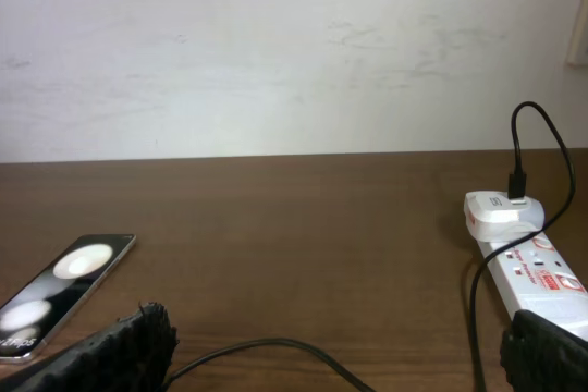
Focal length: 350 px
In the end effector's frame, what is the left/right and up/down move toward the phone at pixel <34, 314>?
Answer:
left 28.3 centimeters, down 16.1 centimeters
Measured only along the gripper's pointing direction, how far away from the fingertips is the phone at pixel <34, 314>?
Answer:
around 17.2 centimeters
